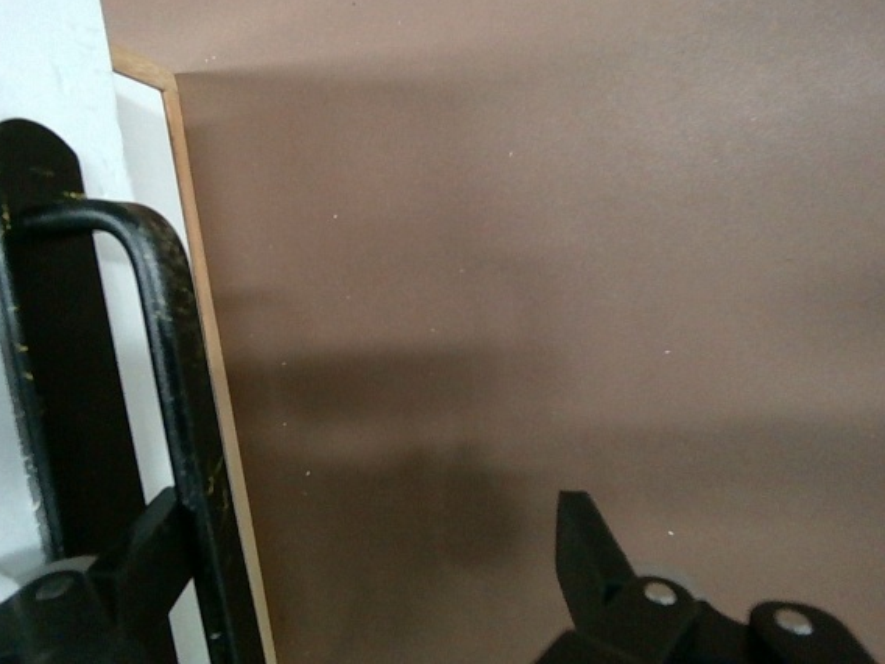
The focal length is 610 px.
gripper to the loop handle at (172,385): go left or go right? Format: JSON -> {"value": "left"}
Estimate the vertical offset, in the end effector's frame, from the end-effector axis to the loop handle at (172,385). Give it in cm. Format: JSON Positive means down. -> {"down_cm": -4.5}
